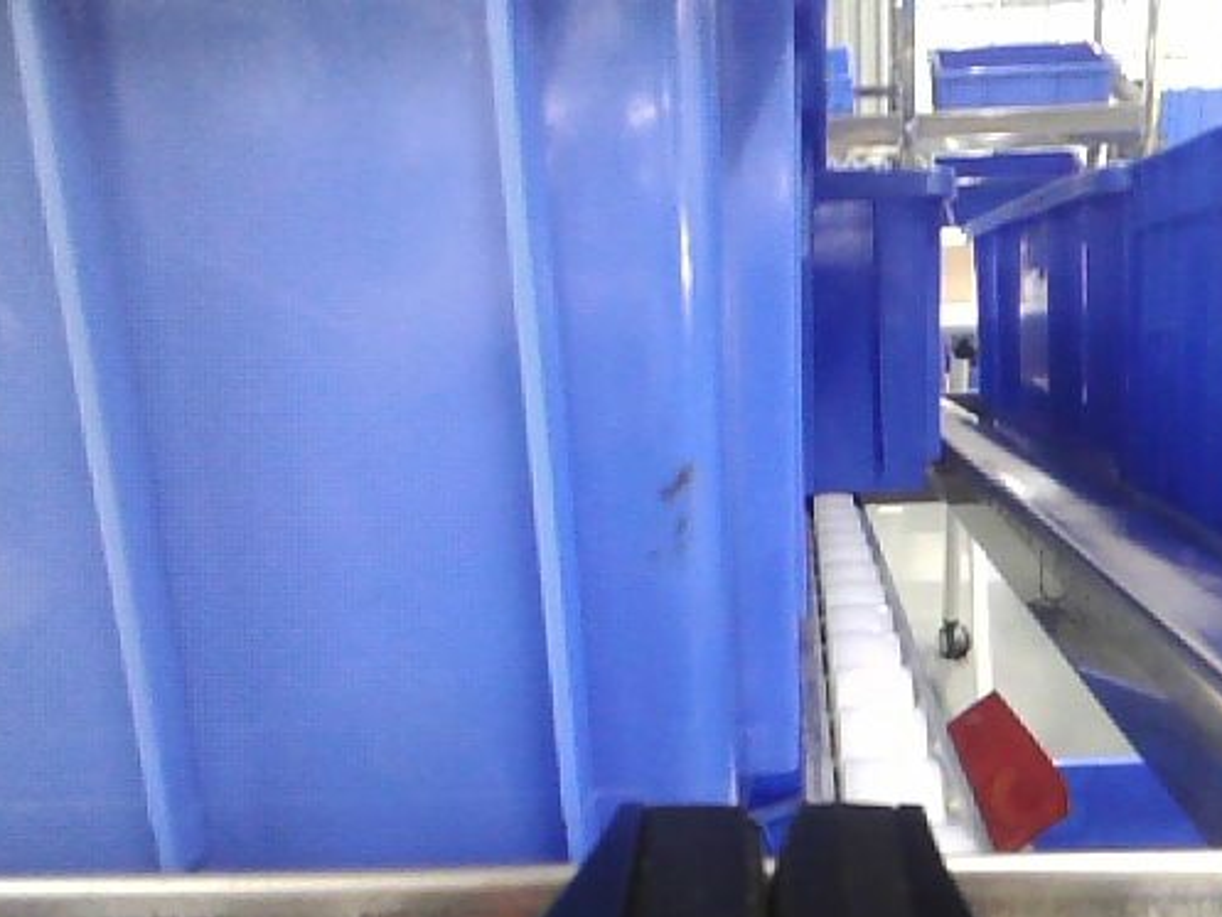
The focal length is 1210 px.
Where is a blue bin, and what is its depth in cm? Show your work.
Location: (876, 220)
Edge pixels: (877, 491), (881, 174)
Span in pixels = sqrt((881 - 877)^2 + (491 - 174)^2) = 317 px
Actual span: about 17.1 cm
Depth = focal length * actual span / span in pixels = 1210 * 17.1 / 317 = 65.3 cm
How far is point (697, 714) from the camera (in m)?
0.215
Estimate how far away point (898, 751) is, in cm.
30.7
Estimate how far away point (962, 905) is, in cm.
9.4
